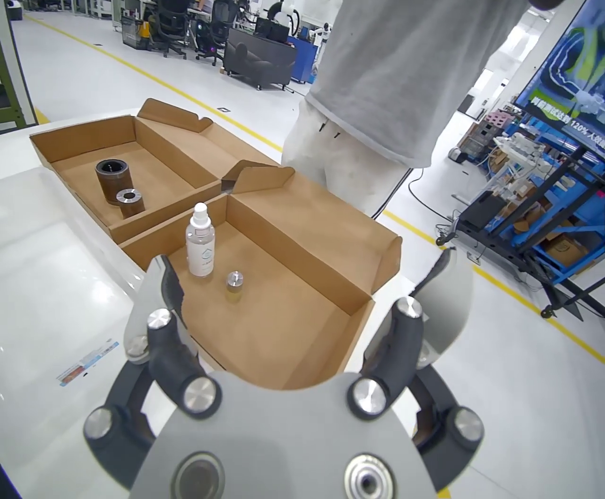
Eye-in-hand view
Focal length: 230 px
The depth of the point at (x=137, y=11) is 2.966 m.
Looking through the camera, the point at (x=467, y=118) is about 4.707 m away.
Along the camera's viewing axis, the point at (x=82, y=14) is 3.833 m out.
